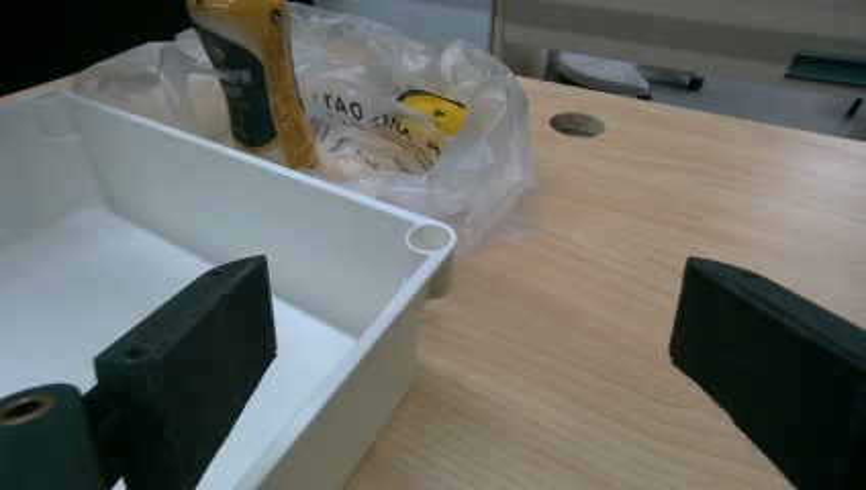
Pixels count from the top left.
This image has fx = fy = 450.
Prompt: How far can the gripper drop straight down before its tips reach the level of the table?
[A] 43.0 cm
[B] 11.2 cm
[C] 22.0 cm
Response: [B] 11.2 cm

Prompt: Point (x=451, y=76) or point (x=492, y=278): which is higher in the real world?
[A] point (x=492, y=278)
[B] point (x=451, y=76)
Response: [B] point (x=451, y=76)

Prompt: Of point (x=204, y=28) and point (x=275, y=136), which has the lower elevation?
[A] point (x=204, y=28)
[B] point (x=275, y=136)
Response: [B] point (x=275, y=136)

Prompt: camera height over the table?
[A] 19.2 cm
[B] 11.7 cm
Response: [A] 19.2 cm

